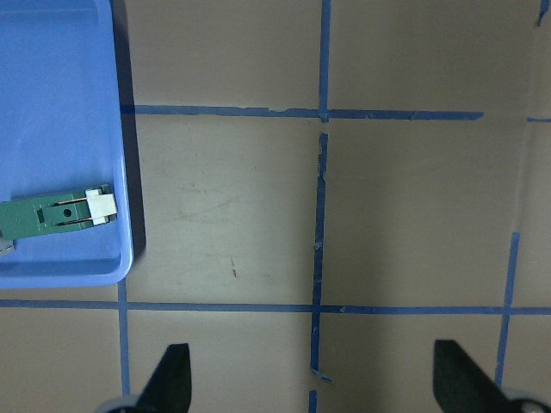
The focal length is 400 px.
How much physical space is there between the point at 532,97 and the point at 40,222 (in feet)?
1.895

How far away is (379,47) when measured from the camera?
0.451 meters

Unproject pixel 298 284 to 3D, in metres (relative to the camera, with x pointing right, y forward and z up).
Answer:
(0.025, 0.495, -0.095)

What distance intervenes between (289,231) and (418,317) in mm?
198

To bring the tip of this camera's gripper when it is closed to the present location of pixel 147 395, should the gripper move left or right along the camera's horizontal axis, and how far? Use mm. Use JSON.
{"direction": "left", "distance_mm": 49}

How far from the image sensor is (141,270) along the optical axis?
0.491m

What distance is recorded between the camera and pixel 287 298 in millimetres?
498

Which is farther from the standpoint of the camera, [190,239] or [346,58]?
[190,239]

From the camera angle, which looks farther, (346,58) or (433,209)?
(433,209)

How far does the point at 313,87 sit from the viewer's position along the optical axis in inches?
18.00

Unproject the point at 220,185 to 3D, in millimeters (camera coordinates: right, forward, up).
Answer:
(-68, 475, 27)

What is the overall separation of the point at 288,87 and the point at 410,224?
0.218 meters

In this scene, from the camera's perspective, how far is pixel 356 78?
0.456 meters

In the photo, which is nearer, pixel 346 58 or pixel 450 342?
pixel 450 342

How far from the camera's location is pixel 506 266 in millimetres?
494

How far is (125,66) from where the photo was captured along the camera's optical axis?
45.1 centimetres

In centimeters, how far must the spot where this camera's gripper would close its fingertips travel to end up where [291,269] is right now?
33.3

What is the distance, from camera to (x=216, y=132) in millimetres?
464

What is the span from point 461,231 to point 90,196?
432 mm

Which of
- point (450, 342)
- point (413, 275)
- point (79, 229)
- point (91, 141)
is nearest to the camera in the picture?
point (450, 342)

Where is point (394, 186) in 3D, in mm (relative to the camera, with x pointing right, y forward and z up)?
(139, 476, 26)

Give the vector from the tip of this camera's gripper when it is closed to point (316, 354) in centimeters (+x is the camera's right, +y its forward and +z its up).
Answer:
(3.7, 35.1, -13.0)

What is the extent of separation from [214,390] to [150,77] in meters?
0.395

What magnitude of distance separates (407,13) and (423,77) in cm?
7.3

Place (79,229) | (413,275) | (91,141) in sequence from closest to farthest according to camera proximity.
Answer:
(79,229), (91,141), (413,275)

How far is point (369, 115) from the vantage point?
46.3 cm

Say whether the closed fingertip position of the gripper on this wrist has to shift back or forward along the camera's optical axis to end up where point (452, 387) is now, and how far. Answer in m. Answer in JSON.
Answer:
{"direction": "back", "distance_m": 0.030}
